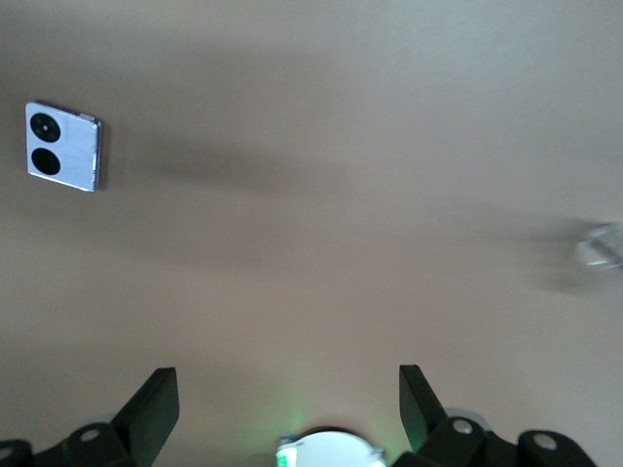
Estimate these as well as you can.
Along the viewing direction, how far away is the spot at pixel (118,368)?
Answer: About 59.8cm.
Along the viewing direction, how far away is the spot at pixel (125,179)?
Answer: About 44.5cm.
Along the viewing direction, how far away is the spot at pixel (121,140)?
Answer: About 42.3cm.
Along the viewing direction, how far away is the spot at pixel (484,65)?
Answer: About 37.2cm.
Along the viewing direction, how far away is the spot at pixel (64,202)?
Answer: About 46.4cm.
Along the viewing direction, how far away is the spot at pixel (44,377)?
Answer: About 61.6cm.
